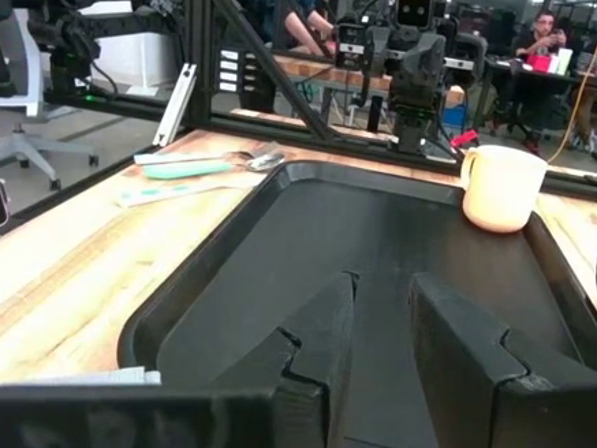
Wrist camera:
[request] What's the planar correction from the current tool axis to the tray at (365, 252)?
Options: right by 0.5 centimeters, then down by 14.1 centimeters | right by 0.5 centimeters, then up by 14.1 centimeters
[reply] right by 0.5 centimeters, then down by 14.1 centimeters
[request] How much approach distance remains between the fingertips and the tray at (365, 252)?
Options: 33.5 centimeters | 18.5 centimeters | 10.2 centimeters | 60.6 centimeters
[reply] 33.5 centimeters
